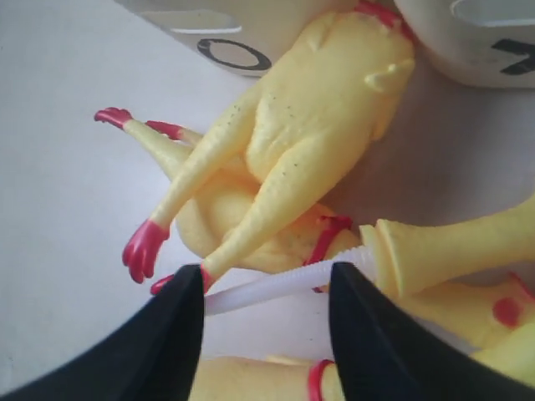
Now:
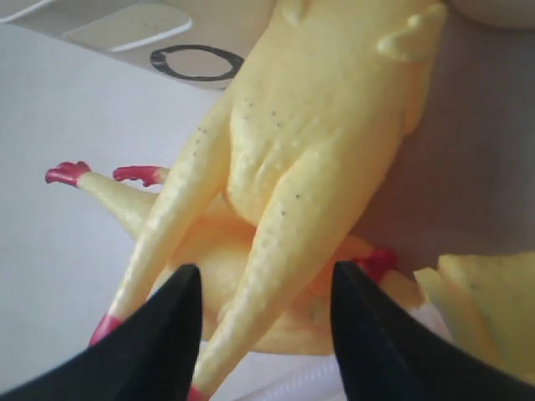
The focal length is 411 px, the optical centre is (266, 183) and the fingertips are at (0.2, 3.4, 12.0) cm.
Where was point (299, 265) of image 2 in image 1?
[288, 208]
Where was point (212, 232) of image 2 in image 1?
[227, 181]
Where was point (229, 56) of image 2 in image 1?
[259, 55]
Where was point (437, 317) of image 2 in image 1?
[368, 254]
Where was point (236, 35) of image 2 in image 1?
[269, 44]
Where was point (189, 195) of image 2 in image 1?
[219, 151]
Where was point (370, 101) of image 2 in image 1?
[353, 113]
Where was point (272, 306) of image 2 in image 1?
[265, 231]
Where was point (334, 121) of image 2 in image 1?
[328, 121]
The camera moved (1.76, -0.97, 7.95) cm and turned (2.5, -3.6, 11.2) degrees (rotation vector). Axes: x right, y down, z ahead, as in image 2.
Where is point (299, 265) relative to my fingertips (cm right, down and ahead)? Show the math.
Same point in image 1: (288, 208)
Lens distortion: small
Without the rotation = (288, 208) rotated by (-2.5, 3.6, -11.2) degrees = (320, 219)
Parallax in y = 219 - 265 = -46 px
Pixels from centre = 219 - 183 = 36 px
Depth = (focal length · move down - pixels from centre · move ahead) / parallax = (411 · (-0.97) - 36 · 7.95) / (-46) = (-398.67 - 286.2) / (-46) = -684.87 / (-46) = 14.9 cm
Right of the camera = (x - centre x) · depth / focal length = (299 - 266) · 14.9 / 411 = 1.2 cm
Down from the camera = (y - centre y) · depth / focal length = (265 - 183) · 14.9 / 411 = 3.0 cm
Offset = (right, down, depth) - fingertips = (1.2, 3.0, 14.9) - (0.2, 3.4, 12.0) = (1.0, -0.4, 2.9) cm
Would closing now pinch that exact spot? no
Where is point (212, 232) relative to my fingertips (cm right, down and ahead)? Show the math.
Same point in image 1: (227, 181)
Lens distortion: small
Without the rotation = (227, 181) rotated by (-2.5, 3.6, -11.2) degrees = (255, 204)
Parallax in x = 255 - 212 = 43 px
Pixels from centre = 255 - 266 = -11 px
Depth = (focal length · move right - pixels from centre · move ahead) / parallax = (411 · 1.76 - (-11) · 7.95) / 43 = (723.36 - (-87.45)) / 43 = 810.81 / 43 = 18.9 cm
Right of the camera = (x - centre x) · depth / focal length = (212 - 266) · 18.9 / 411 = -2.5 cm
Down from the camera = (y - centre y) · depth / focal length = (232 - 183) · 18.9 / 411 = 2.3 cm
Offset = (right, down, depth) - fingertips = (-2.5, 2.3, 18.9) - (0.2, 3.4, 12.0) = (-2.7, -1.1, 6.9) cm
Would closing now pinch that exact spot? no
